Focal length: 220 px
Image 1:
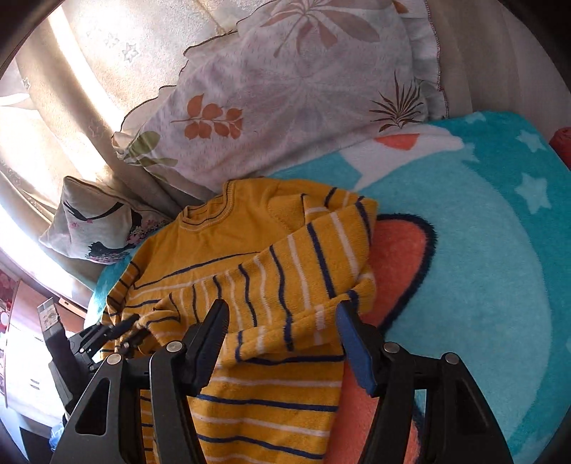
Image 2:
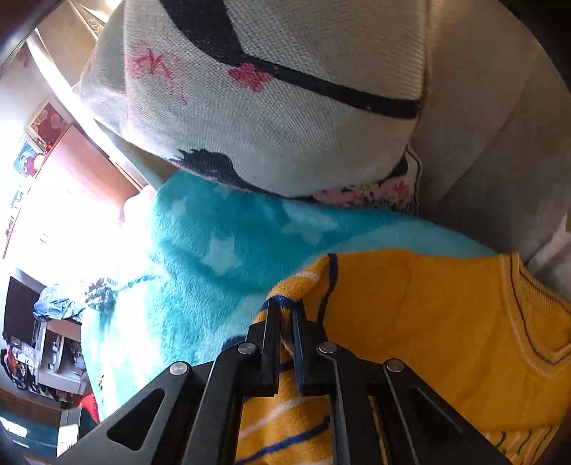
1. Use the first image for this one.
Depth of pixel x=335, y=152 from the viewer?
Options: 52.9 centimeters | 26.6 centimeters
26.6 centimeters
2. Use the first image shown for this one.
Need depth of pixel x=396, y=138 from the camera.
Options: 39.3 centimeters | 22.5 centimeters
22.5 centimeters
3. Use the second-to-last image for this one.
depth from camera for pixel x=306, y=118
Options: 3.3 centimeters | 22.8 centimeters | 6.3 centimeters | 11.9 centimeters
22.8 centimeters
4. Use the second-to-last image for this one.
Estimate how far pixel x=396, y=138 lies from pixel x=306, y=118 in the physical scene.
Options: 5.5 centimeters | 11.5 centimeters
11.5 centimeters
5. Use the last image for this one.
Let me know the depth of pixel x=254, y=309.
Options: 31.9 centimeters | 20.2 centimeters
20.2 centimeters
